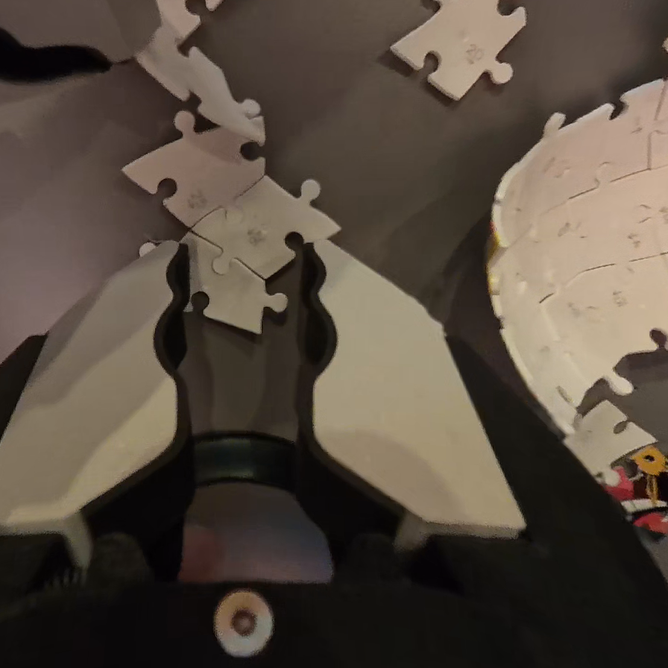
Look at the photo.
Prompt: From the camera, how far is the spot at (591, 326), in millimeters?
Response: 169

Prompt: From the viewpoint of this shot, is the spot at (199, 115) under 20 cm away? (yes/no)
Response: Yes.

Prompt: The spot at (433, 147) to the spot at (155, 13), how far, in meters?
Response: 0.089

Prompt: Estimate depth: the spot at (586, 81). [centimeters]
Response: 15.7

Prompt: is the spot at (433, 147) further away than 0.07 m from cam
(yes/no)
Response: Yes.

